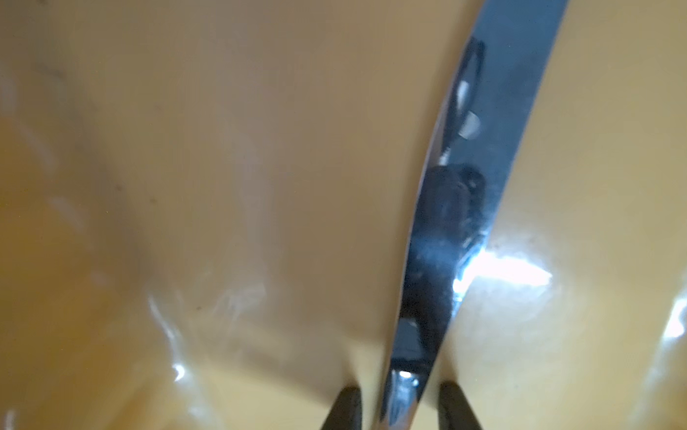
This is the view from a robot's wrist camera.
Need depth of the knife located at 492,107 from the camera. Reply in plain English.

The camera sees the knife located at 492,107 at a depth of 0.057 m.

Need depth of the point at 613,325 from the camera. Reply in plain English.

The camera sees the point at 613,325 at a depth of 0.077 m.

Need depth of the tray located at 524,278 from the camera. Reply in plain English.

The camera sees the tray located at 524,278 at a depth of 0.073 m.

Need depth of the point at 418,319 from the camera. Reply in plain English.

The camera sees the point at 418,319 at a depth of 0.081 m.

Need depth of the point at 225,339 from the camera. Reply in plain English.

The camera sees the point at 225,339 at a depth of 0.090 m.

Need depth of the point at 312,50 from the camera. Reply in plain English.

The camera sees the point at 312,50 at a depth of 0.058 m.

